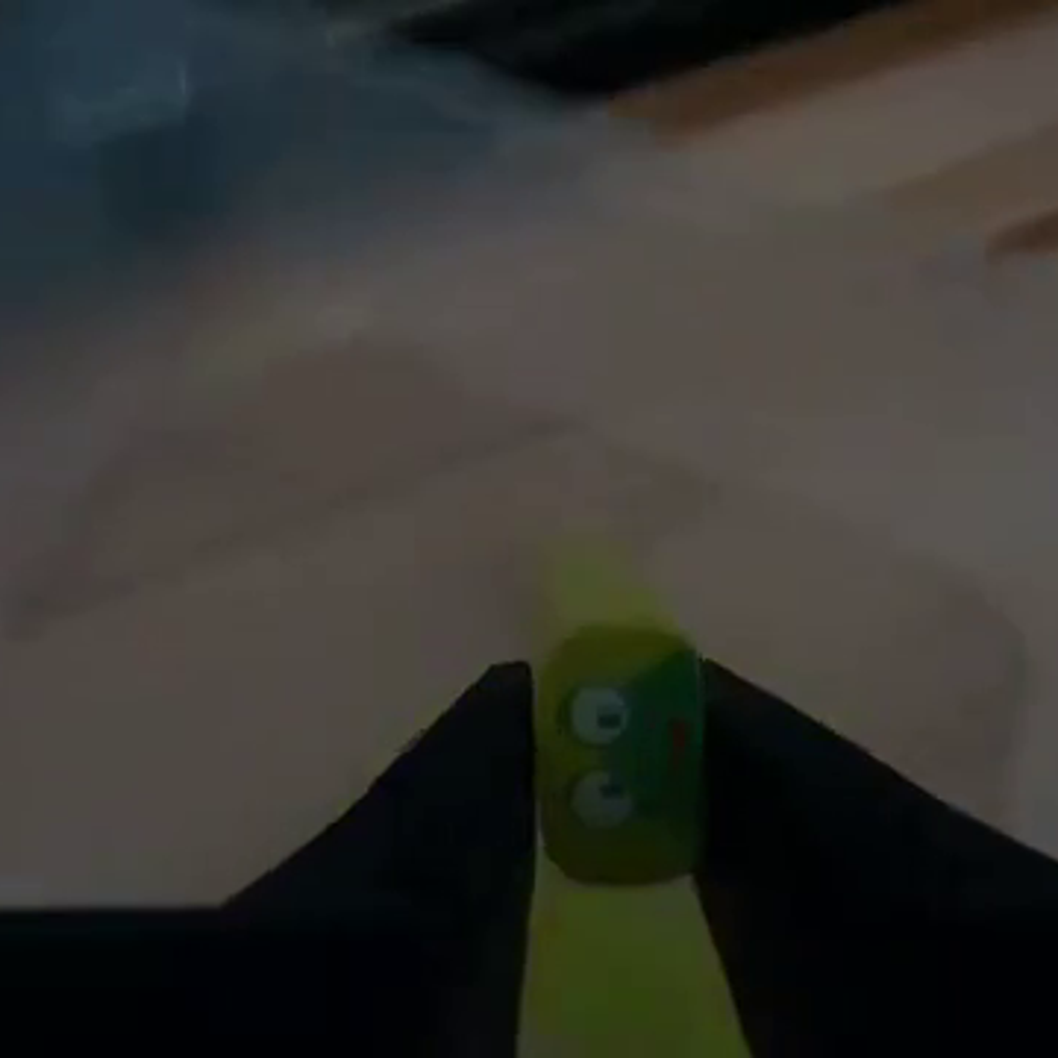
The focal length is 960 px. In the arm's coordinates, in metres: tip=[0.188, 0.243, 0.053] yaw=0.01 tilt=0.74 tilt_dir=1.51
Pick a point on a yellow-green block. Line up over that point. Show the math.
Yellow-green block: pixel (621, 771)
Where the gripper would land: (608, 703)
Error right in the image ≈ -0.003 m
Error up in the image ≈ -0.011 m
Image right, in the arm's axes = (cos(yaw), sin(yaw)) = (cos(0.01), sin(0.01)) = (1.000, 0.010)
Image up, in the arm's axes = (-sin(yaw), cos(yaw)) = (-0.010, 1.000)
Move = error right × image right + error up × image up = -0.003 × (1.000, 0.010) + (-0.011) × (-0.010, 1.000) = (-0.003, -0.011) m
Goal = tip + move = (0.188, 0.243) + (-0.003, -0.011) = (0.185, 0.232) m
Length of the move = √((-0.003)² + (-0.011)²) = 0.011 m
Already lined up (within 0.02 m)? 0.011 < 0.02, so yes
